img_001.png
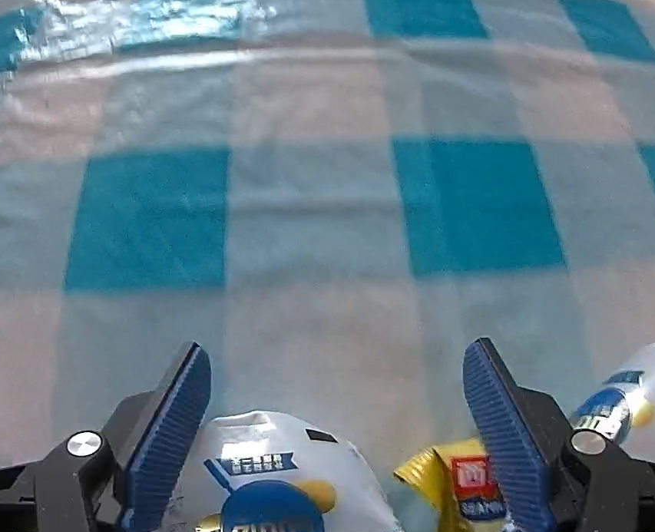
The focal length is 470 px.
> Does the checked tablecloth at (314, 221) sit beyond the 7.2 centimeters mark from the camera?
Yes.
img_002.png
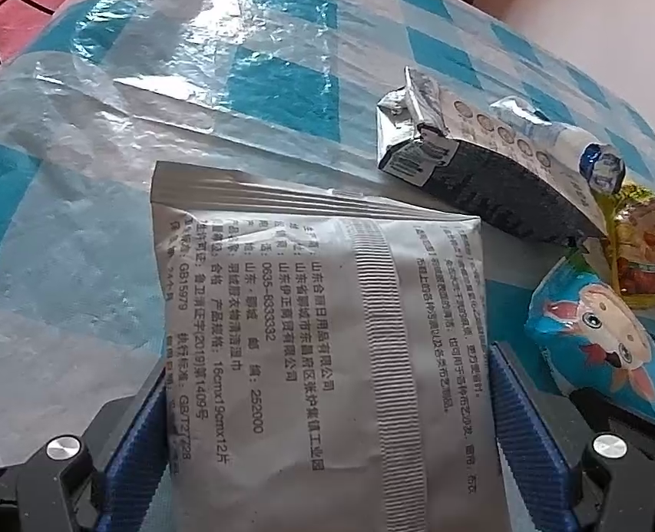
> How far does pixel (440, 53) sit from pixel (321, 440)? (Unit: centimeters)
Around 30.4 centimeters.
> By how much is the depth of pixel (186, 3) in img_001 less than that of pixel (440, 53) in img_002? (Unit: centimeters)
12.0 centimeters.
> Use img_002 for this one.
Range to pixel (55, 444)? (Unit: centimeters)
Around 7.2 centimeters.
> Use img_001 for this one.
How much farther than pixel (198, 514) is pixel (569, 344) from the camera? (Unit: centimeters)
Around 5.6 centimeters.
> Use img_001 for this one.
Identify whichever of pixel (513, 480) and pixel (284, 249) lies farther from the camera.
Pixel (284, 249).
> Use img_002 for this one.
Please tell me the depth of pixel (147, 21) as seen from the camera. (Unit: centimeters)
Around 19.5 centimeters.
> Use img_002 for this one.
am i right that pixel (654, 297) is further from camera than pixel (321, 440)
Yes.
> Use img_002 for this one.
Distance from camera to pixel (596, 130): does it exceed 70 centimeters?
No.
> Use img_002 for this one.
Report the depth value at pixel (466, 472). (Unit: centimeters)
Around 9.8 centimeters.
